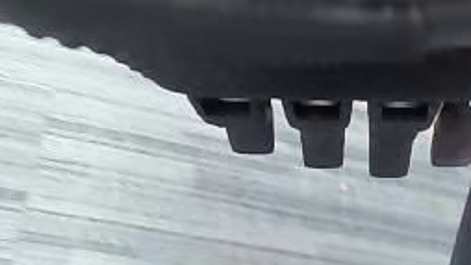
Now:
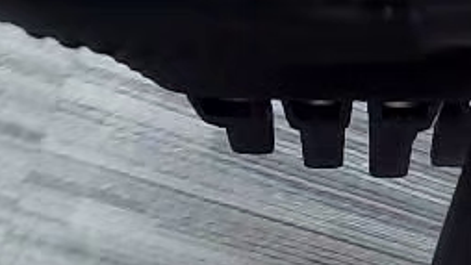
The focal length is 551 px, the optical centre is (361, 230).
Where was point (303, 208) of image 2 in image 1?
[293, 235]
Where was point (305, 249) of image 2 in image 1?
out of view
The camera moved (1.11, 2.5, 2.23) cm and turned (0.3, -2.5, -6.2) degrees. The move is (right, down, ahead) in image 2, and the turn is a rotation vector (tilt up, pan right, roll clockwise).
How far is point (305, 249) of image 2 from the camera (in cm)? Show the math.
Match in image 1: out of view, so can't triangulate
Depth by eye ≈ 58.7 cm
